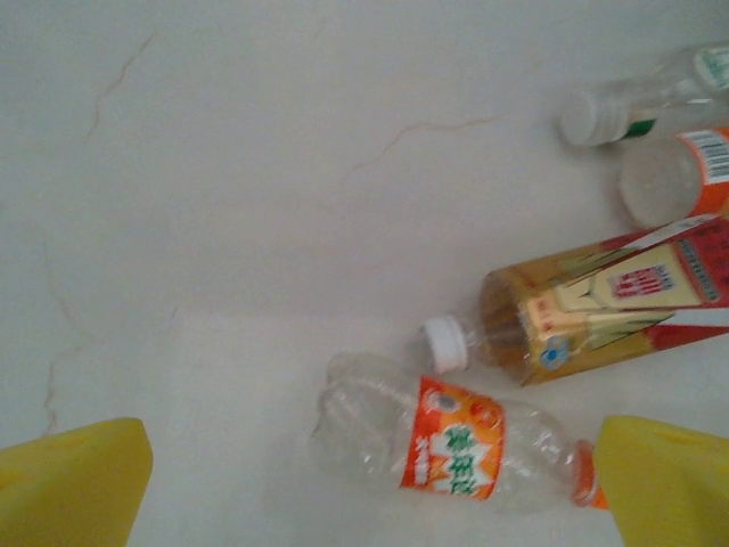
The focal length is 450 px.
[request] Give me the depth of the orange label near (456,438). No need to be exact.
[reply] Its depth is about 0.20 m.
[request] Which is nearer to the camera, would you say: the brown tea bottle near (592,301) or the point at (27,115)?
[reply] The brown tea bottle near (592,301) is closer to the camera.
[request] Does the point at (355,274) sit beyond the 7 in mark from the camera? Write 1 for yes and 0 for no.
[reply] 1
